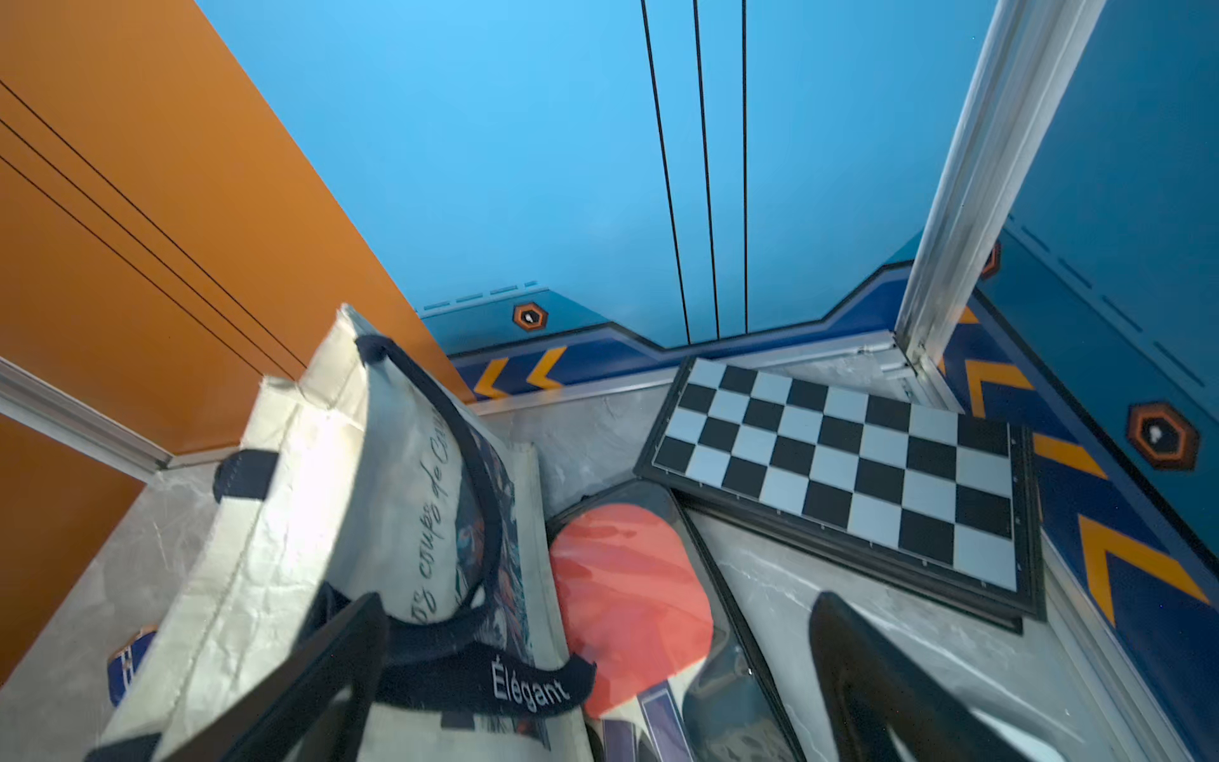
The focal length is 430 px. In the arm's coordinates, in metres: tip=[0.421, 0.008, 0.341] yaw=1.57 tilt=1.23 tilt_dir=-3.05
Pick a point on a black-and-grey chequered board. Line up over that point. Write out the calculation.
Black-and-grey chequered board: at (886, 469)
Going straight down, the gripper lands at: (705, 747)
Offset right in the image ≈ 0.191 m
Offset up in the image ≈ 0.178 m
Image right, in the arm's axes = (cos(yaw), sin(yaw)) = (cos(1.57), sin(1.57)) = (0.001, 1.000)
Image up, in the arm's axes = (-sin(yaw), cos(yaw)) = (-1.000, 0.001)
Move = offset right × image right + offset up × image up = 0.191 × (0.001, 1.000) + 0.178 × (-1.000, 0.001) = (-0.178, 0.191) m
New position = tip + move = (0.421, 0.008) + (-0.178, 0.191) = (0.243, 0.199) m
Length of the move = √((-0.178)² + 0.191²) = 0.261 m
Lined up before moving (within 0.02 m)? 0.261 ≥ 0.02, so no
